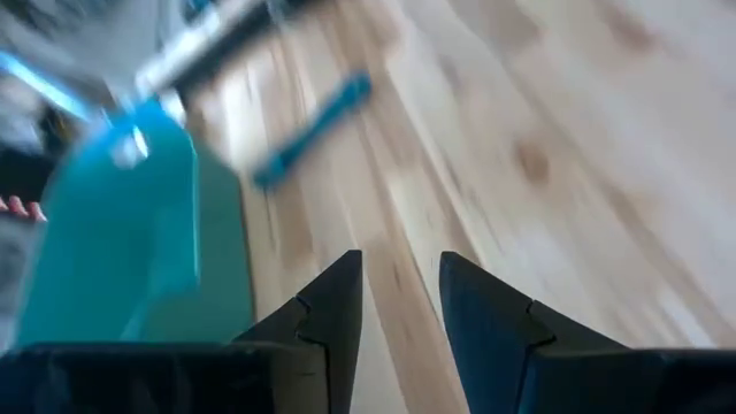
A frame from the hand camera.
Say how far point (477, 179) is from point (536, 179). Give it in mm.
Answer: 44 millimeters
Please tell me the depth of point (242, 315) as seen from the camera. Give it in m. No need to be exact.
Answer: 0.34 meters
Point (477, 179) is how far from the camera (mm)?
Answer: 297 millimeters
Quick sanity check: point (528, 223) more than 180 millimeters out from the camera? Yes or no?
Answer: yes
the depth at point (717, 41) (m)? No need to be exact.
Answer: 0.24 meters
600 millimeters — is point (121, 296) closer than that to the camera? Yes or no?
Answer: yes
